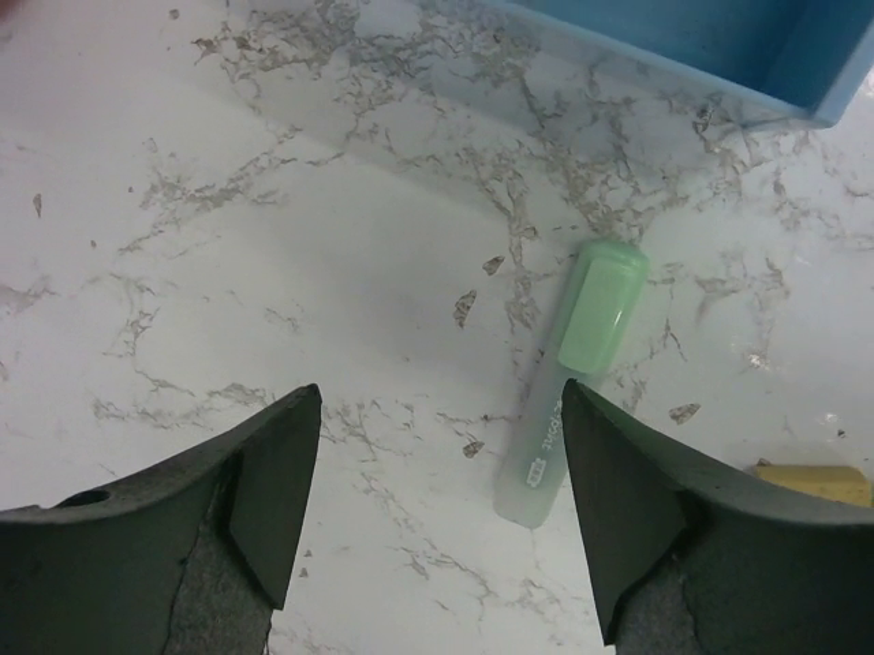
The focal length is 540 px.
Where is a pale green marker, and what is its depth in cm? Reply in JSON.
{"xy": [608, 276], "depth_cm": 18.0}
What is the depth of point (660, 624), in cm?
8.1
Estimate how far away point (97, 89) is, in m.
0.241
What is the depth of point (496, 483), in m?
0.229
